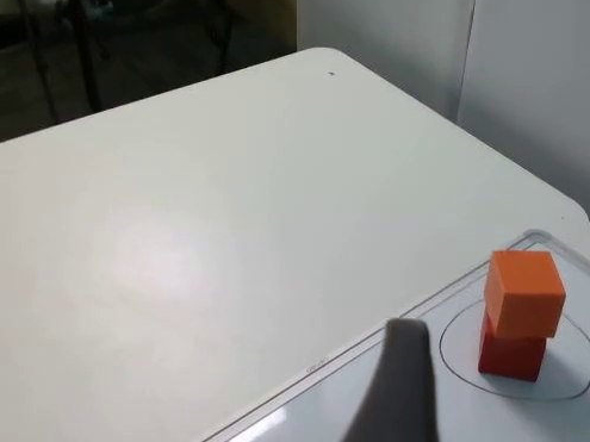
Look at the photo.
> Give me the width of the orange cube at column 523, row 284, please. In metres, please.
Approximately 0.066 metres.
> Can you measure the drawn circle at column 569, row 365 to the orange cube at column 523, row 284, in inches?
It's about 4.7 inches.
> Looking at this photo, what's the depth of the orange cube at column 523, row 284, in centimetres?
The camera is 56.6 centimetres from the orange cube at column 523, row 284.
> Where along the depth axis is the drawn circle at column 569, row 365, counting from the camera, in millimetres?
Depth: 636 millimetres.
